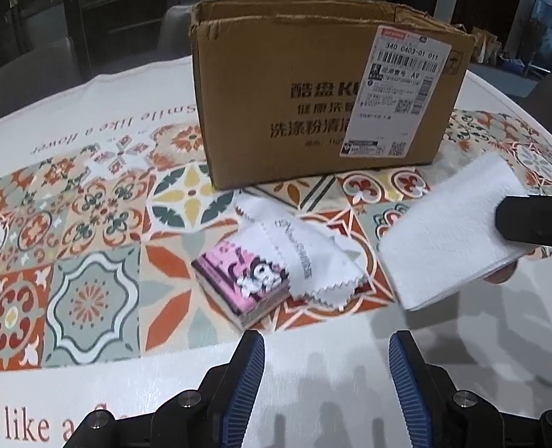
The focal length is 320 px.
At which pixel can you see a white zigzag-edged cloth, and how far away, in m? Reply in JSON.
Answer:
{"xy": [304, 249], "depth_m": 0.211}

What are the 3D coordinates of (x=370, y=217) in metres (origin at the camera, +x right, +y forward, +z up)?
(0.080, 0.268, 0.006)

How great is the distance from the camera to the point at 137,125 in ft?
1.29

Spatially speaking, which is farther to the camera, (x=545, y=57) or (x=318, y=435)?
(x=545, y=57)

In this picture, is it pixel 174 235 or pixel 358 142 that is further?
pixel 358 142

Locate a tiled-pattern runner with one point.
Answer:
(42,236)

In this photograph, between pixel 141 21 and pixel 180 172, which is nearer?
pixel 180 172

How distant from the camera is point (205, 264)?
0.20 m

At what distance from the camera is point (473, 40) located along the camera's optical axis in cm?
21.1

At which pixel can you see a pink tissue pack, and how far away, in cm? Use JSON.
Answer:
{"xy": [244, 280], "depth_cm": 19.4}

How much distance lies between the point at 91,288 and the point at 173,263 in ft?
0.24

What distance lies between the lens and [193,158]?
0.33 metres

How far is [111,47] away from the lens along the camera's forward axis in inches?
104.15

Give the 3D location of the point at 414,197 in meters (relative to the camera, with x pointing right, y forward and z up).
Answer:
(0.131, 0.287, 0.027)

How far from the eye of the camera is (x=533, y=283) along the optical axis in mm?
216

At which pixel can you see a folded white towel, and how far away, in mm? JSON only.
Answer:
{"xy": [446, 241], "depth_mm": 125}

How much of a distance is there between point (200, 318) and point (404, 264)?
13.9cm

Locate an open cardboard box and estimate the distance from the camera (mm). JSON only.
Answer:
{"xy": [325, 89], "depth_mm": 234}

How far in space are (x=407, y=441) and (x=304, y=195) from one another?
8.38 inches

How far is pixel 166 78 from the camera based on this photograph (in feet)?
1.67

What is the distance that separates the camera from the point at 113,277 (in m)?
0.23

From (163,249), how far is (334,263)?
0.446 feet
